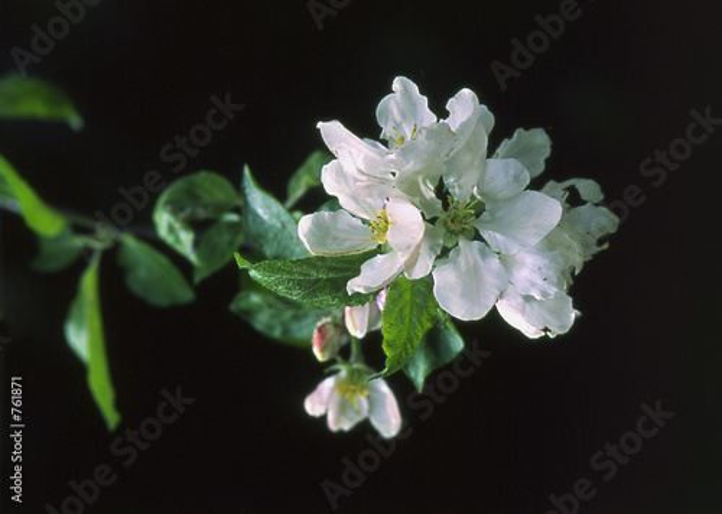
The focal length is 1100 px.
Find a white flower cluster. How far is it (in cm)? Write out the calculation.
Location: (458, 212)
Edges: (322, 134), (579, 267)
Span in the image = sqrt((579 - 322)^2 + (267 - 134)^2) = 289 px
True span: about 6.4 cm
Depth = focal length * true span / span in the image = 1100 * 6.4 / 289 = 24.4 cm
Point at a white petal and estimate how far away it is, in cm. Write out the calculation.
Location: (519, 221)
Edges: (483, 234), (560, 207)
Span in the image = sqrt((560 - 483)^2 + (234 - 207)^2) = 82 px
True span: about 1.8 cm
Depth = focal length * true span / span in the image = 1100 * 1.8 / 82 = 24.1 cm
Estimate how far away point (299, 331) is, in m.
0.317
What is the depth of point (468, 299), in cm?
24.1
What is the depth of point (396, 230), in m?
0.235
